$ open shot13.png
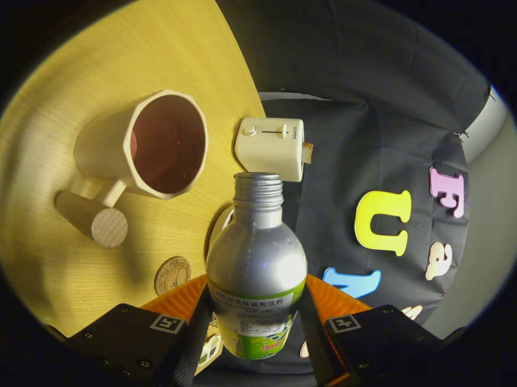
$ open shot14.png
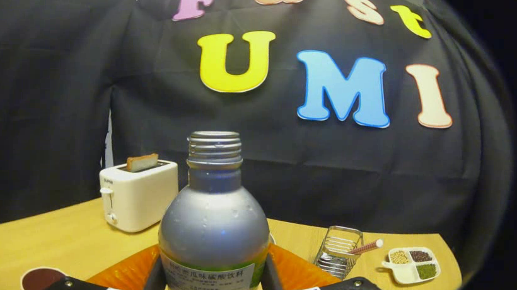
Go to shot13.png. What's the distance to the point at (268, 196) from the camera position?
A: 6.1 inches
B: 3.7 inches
B
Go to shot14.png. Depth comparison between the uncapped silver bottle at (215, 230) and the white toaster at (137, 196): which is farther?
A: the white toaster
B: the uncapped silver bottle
A
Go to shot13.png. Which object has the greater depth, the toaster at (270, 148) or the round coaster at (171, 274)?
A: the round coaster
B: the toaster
B
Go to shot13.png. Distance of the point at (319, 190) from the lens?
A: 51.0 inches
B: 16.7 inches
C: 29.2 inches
C
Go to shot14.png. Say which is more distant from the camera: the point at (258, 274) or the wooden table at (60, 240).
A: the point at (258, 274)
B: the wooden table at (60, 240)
B
